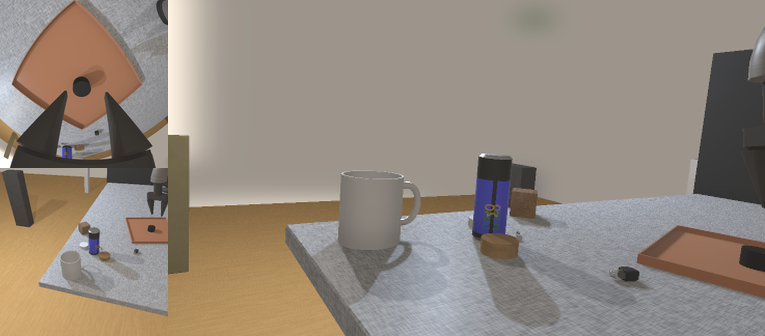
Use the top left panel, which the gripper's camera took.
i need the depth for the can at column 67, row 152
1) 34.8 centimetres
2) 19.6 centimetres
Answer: 1
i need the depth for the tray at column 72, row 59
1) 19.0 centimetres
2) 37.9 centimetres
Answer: 1
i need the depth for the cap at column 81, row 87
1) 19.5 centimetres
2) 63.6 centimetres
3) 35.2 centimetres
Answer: 1
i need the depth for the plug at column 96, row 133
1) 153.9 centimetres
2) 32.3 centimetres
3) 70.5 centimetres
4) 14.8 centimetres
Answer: 2
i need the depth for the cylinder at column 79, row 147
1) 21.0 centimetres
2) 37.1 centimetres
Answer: 2
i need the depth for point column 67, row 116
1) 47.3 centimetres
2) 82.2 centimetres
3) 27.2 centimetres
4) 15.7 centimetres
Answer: 3
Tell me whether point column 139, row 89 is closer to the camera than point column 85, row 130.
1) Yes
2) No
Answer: 1
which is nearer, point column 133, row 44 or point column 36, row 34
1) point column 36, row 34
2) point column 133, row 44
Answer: 1
